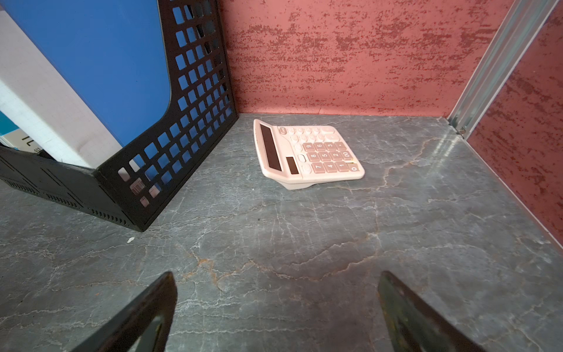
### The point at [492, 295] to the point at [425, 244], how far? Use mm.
57 mm

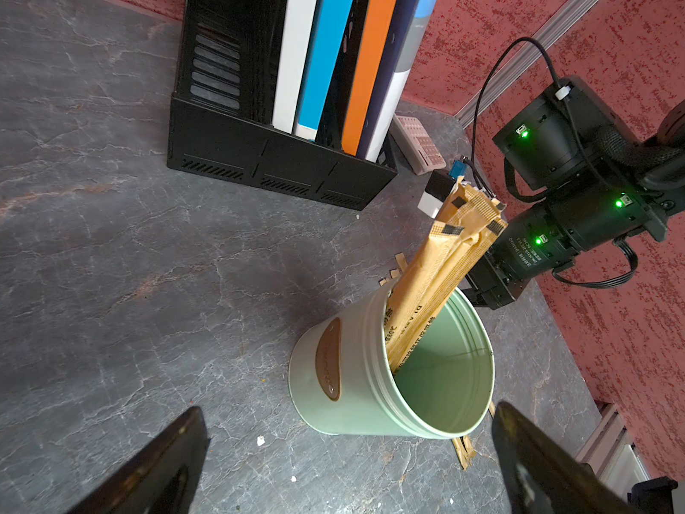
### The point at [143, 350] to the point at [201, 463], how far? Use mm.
187 mm

